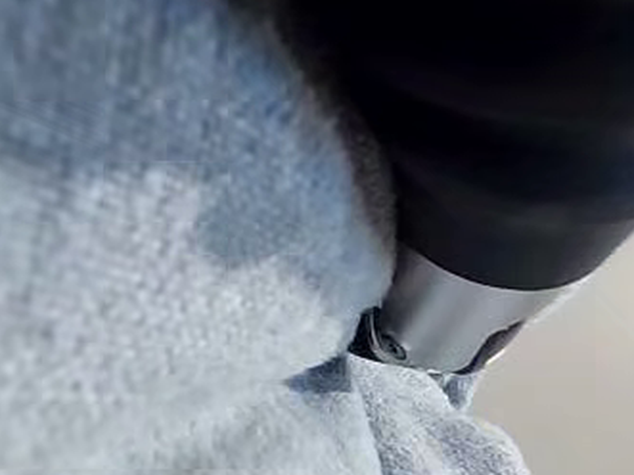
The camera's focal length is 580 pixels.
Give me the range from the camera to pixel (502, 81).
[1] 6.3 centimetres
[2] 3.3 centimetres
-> 1
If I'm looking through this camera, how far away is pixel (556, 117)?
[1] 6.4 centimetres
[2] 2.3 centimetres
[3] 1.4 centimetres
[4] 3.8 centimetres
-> 1
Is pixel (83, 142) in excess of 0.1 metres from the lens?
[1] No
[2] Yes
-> 1
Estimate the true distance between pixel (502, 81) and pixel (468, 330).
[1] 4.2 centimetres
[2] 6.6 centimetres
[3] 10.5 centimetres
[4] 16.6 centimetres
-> 1
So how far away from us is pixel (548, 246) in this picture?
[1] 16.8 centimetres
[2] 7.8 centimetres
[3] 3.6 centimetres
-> 2
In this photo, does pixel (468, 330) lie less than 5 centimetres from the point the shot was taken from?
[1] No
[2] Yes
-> 1
